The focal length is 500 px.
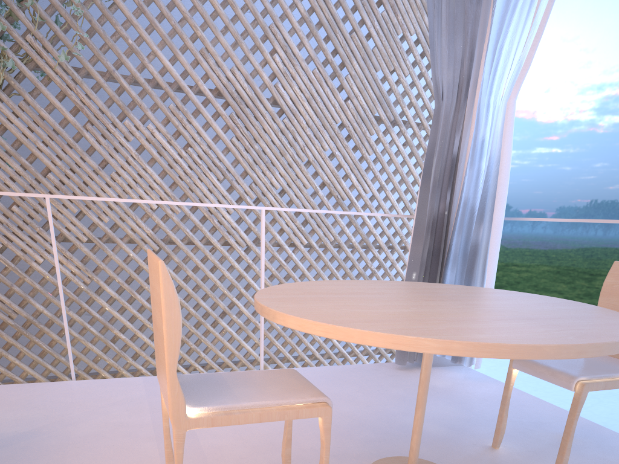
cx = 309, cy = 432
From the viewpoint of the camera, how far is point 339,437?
1148mm

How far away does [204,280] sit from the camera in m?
3.08

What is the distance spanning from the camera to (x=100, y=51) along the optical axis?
2.40 metres

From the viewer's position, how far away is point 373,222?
4.56 metres

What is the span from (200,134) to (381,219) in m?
1.30

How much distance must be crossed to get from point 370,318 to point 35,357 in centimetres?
265

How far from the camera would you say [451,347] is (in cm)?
57

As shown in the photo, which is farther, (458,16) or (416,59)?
(416,59)

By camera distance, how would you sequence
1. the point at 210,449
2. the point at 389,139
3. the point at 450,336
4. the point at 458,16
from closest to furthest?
the point at 450,336
the point at 210,449
the point at 458,16
the point at 389,139

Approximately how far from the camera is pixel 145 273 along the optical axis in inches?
160

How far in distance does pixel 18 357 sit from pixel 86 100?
53.8 inches

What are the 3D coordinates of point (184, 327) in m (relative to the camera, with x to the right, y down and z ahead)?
(-1.09, -0.91, 4.33)

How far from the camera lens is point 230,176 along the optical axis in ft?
9.42

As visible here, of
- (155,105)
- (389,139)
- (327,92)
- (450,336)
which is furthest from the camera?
(389,139)

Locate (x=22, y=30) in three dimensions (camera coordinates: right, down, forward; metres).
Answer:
(-1.87, -2.61, 3.24)

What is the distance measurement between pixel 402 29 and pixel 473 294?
9.82 feet

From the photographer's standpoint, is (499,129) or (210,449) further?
(499,129)

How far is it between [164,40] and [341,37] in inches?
40.5

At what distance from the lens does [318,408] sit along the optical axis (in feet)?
2.36

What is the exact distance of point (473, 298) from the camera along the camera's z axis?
911 millimetres

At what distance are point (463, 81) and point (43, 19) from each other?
2.06m

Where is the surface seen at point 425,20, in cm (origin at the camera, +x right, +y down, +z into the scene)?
(71, -252, 305)
